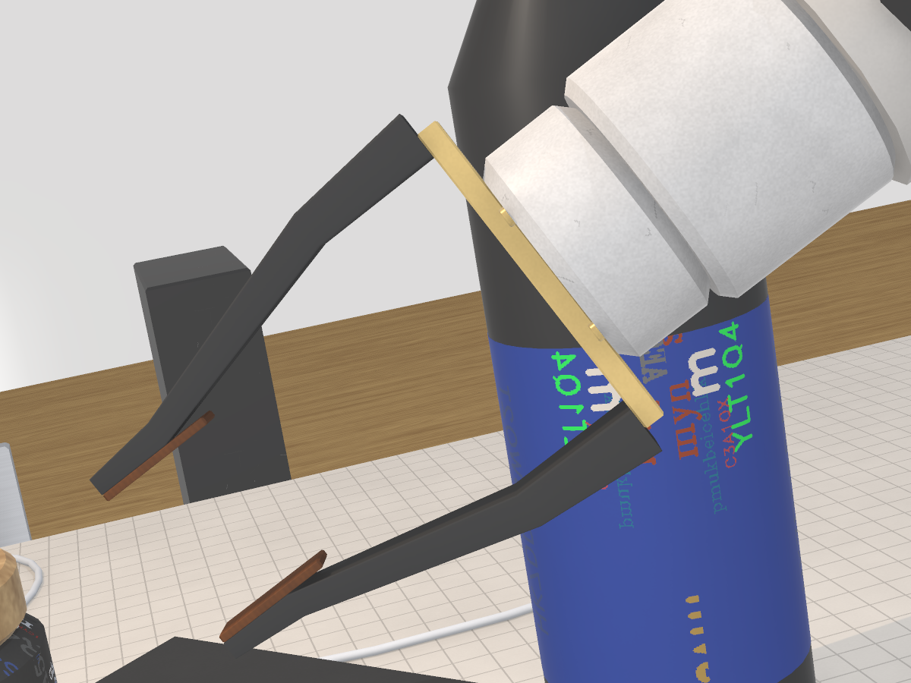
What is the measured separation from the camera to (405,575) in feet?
1.24

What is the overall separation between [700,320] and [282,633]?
0.31m

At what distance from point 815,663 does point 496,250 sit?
0.22 meters

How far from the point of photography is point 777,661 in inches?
18.34

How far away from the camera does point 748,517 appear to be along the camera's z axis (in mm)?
454

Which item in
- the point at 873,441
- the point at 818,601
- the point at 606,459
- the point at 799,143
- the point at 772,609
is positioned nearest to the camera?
the point at 799,143

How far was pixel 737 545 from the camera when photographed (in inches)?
17.81

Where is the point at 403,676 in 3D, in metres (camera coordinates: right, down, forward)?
(-0.019, 0.120, 0.547)

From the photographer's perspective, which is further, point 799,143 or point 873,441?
point 873,441

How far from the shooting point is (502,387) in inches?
18.47

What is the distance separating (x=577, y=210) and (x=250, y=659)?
304 millimetres

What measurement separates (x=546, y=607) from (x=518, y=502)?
0.11 metres

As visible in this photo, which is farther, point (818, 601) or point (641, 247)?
point (818, 601)

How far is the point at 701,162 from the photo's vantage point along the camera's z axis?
1.110ft

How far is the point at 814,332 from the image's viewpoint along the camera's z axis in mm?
3739

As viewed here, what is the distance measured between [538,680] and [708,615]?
15.0 centimetres

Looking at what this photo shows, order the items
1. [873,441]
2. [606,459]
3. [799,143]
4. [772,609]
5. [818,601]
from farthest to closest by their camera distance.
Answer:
[873,441], [818,601], [772,609], [606,459], [799,143]

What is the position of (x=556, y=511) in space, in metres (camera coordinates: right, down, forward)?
(0.025, 0.042, 0.375)

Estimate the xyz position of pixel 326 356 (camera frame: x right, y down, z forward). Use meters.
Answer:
(-0.374, 0.043, 4.421)

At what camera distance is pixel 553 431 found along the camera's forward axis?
1.481ft

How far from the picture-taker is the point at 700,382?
0.44 metres

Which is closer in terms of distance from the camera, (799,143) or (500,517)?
(799,143)

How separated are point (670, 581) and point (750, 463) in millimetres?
42
